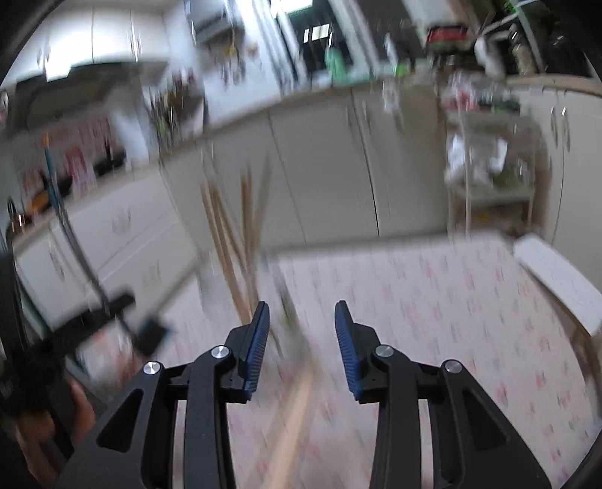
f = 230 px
Prompt: Guess how far point (218, 143) is from the lens. (in mm)
Response: 1021

Prompt: Taking depth into account, what's the distance between point (351, 145) and point (218, 143) (mm)?
Response: 650

Prompt: How far does the camera sit from point (321, 409) (mm)?
Response: 173

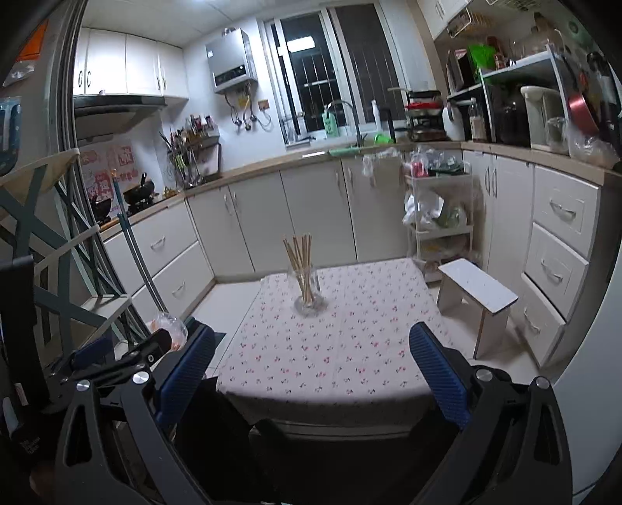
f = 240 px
Prompt: Guess how far point (402, 208) is from the lens. (in mm)
Response: 1352

Prompt: Taking depth into account, what's the distance between point (283, 62) and point (359, 320) (mm)?
Response: 2170

Prompt: How far does the camera sit from point (359, 320) (mm)?
Response: 578

